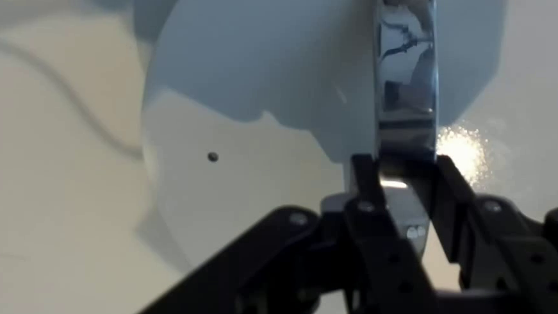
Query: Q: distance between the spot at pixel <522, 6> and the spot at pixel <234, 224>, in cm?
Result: about 14.6 centimetres
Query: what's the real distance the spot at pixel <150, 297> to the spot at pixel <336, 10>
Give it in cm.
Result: about 23.9 centimetres
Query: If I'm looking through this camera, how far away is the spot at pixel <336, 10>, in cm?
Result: about 17.1 centimetres
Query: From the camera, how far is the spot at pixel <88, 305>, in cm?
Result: about 33.5 centimetres
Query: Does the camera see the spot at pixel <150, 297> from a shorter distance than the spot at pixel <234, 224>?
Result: no
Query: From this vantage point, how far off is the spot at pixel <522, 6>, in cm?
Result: about 16.4 centimetres
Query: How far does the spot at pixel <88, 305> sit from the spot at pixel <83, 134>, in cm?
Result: about 12.7 centimetres
